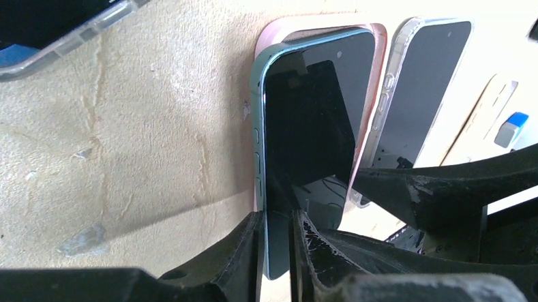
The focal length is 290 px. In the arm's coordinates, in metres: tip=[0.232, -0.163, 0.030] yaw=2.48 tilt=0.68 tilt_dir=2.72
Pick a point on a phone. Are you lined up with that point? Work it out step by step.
Phone: pixel (309, 73)
Where the gripper would land if lowered vertically: (251, 188)
Error right in the image ~ 0.025 m
Error up in the image ~ 0.065 m
Image right, in the arm's axes = (cos(yaw), sin(yaw)) = (cos(2.48), sin(2.48)) = (-0.789, 0.614)
Image up, in the arm's axes = (-sin(yaw), cos(yaw)) = (-0.614, -0.789)
Move = error right * image right + error up * image up = 0.025 * (-0.789, 0.614) + 0.065 * (-0.614, -0.789) = (-0.060, -0.036) m
New position = tip + move = (0.232, -0.163) + (-0.060, -0.036) = (0.172, -0.199) m
Length of the move = sqrt((-0.060)**2 + (-0.036)**2) = 0.070 m
Lined up (within 0.02 m)? 0.070 >= 0.02, so no
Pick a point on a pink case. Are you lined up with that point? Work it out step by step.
Pink case: pixel (288, 25)
Where the gripper would land if lowered vertically: (251, 188)
Error right in the image ~ 0.022 m
Error up in the image ~ 0.083 m
Image right, in the arm's axes = (cos(yaw), sin(yaw)) = (cos(2.48), sin(2.48)) = (-0.789, 0.614)
Image up, in the arm's axes = (-sin(yaw), cos(yaw)) = (-0.614, -0.789)
Move = error right * image right + error up * image up = 0.022 * (-0.789, 0.614) + 0.083 * (-0.614, -0.789) = (-0.068, -0.052) m
New position = tip + move = (0.232, -0.163) + (-0.068, -0.052) = (0.164, -0.215) m
Length of the move = sqrt((-0.068)**2 + (-0.052)**2) = 0.086 m
Lined up (within 0.02 m)? 0.086 >= 0.02, so no
